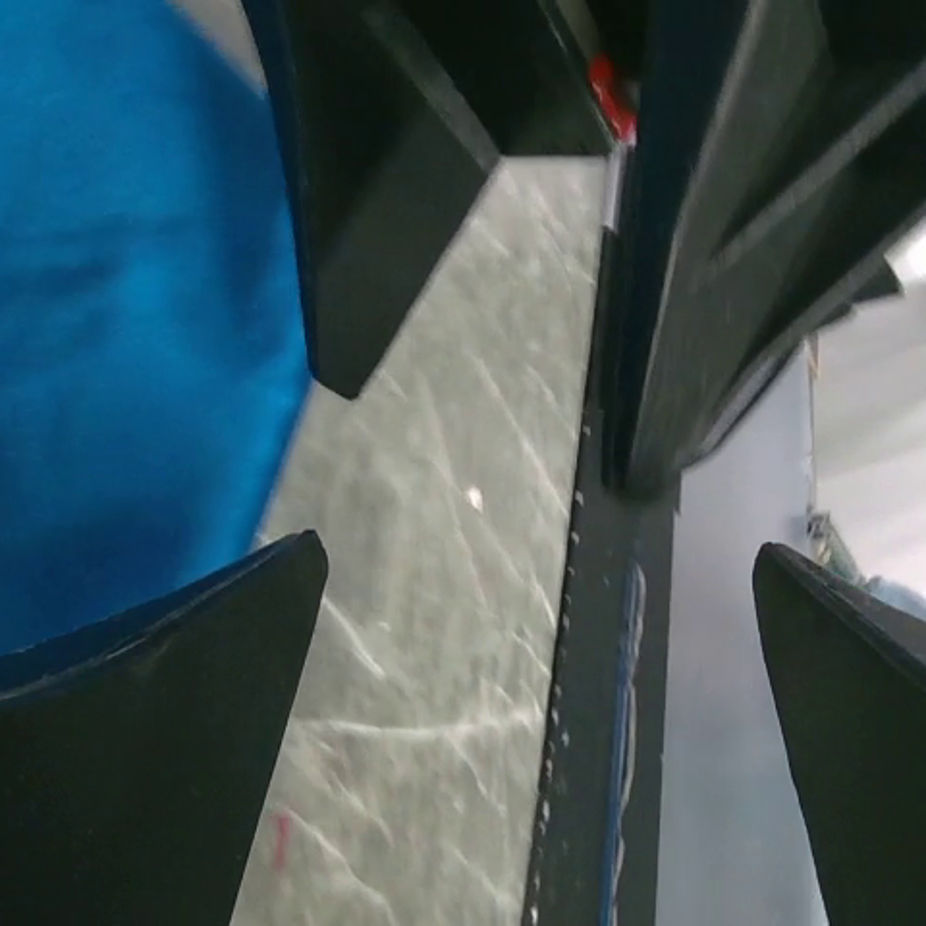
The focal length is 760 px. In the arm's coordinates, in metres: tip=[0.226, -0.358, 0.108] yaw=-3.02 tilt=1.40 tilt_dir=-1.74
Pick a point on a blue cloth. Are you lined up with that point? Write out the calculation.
Blue cloth: pixel (128, 346)
Spot straight below the gripper: (232, 595)
Error right in the image ~ -0.041 m
Error up in the image ~ 0.051 m
Image right, in the arm's axes = (cos(yaw), sin(yaw)) = (cos(-3.02), sin(-3.02)) = (-0.993, -0.121)
Image up, in the arm's axes = (-sin(yaw), cos(yaw)) = (0.121, -0.993)
Move = error right * image right + error up * image up = -0.041 * (-0.993, -0.121) + 0.051 * (0.121, -0.993) = (0.047, -0.046) m
Goal = tip + move = (0.226, -0.358) + (0.047, -0.046) = (0.273, -0.404) m
Distance to move = sqrt(0.047**2 + (-0.046)**2) = 0.066 m
Lined up (within 0.02 m)? 0.066 >= 0.02, so no
